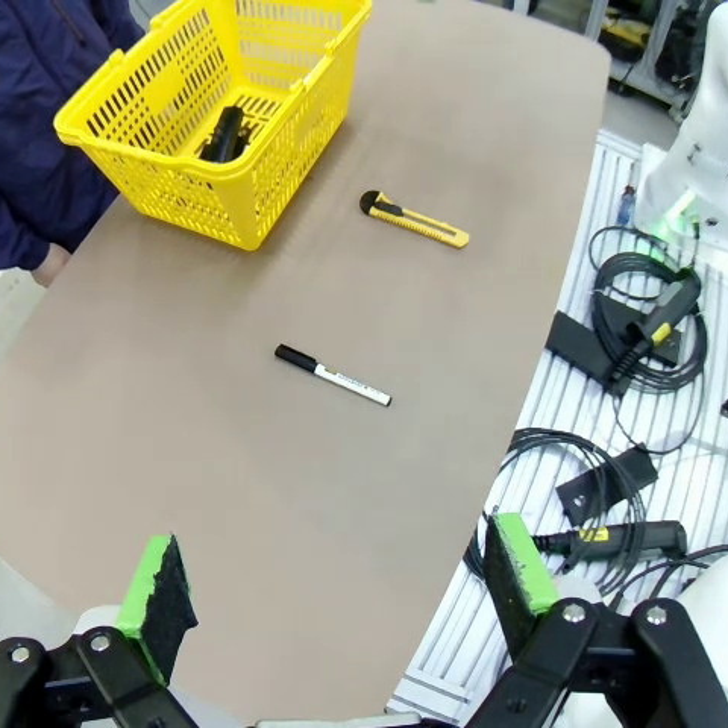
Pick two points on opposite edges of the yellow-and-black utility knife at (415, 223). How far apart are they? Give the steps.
Physical size: about 14.5 cm
Opposite edges: (361, 197), (465, 247)
Size in the image = sqrt((465 - 361)^2 + (247 - 197)^2) = 115 px
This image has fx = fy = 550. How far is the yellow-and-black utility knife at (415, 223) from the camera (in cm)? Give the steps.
Distance from the camera = focal length * physical size / size in the image = 550 * 14.5 / 115 = 69.3 cm
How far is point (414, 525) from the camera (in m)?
0.53
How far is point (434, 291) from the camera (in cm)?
62.1
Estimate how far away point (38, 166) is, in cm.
75.4
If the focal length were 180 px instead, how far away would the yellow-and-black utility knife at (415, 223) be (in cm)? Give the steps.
Distance from the camera = focal length * physical size / size in the image = 180 * 14.5 / 115 = 22.7 cm
